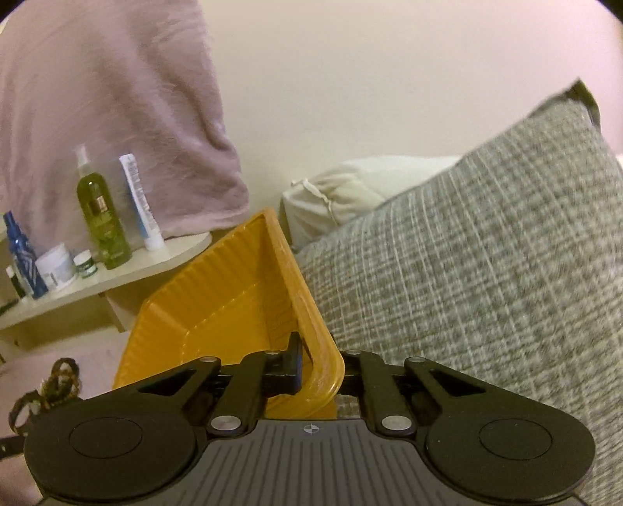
- camera range gap the surface at (106,92) over the surface at (405,452): 22.0cm.
- farther from lens, the surface at (180,129) or the surface at (87,331): The surface at (87,331).
- front-most of the surface at (371,210), the surface at (260,160): The surface at (371,210).
- depth at the surface at (97,346): 33.8cm.
- direct distance the surface at (106,92)–the surface at (180,129): 13.4cm.
